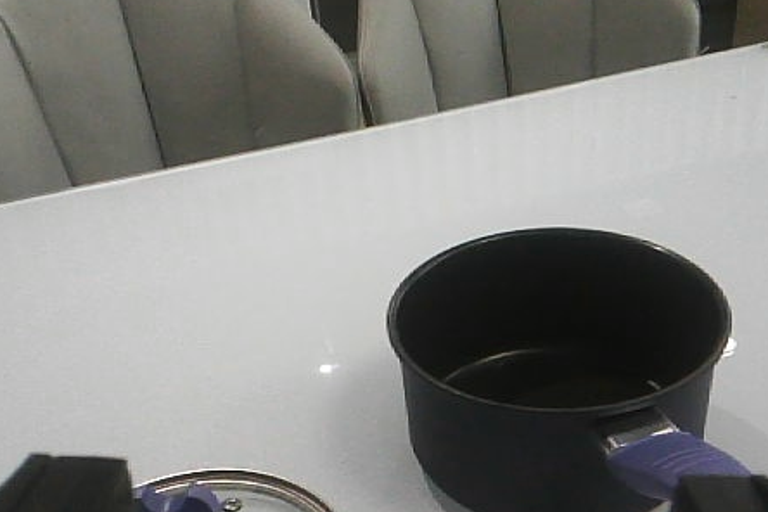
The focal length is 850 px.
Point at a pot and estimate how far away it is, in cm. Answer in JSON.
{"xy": [540, 343], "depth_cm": 53.2}
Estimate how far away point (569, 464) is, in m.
0.38
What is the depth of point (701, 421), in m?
0.41
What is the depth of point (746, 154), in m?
0.77
